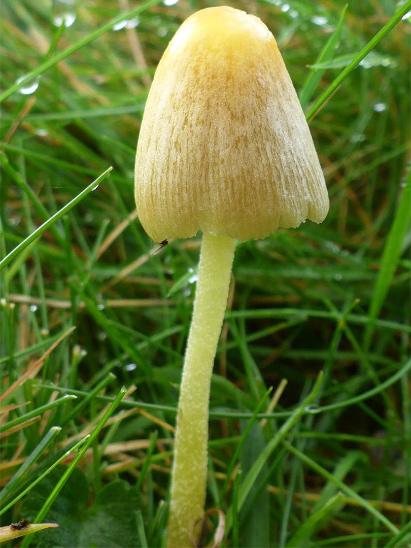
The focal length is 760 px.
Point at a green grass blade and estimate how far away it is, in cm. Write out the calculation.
Position in the image: (271, 449)
Opposite edges: (226, 533), (322, 375)
Span in pixels = √((322 − 226)² + (533 − 375)²) = 185 px
True span ≈ 2.4 cm
Distance from the camera = focal length × true span / span in pixels = 760 × 2.4 / 185 = 9.9 cm
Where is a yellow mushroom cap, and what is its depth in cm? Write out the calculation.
Position in the image: (226, 136)
Opposite edges: (216, 8), (232, 237)
Span in pixels = √((232 − 216)² + (237 − 8)²) = 230 px
True span ≈ 2.5 cm
Distance from the camera = focal length × true span / span in pixels = 760 × 2.5 / 230 = 8.3 cm
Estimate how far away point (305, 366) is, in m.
0.136
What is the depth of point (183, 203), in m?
0.081
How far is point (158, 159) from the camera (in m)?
0.082
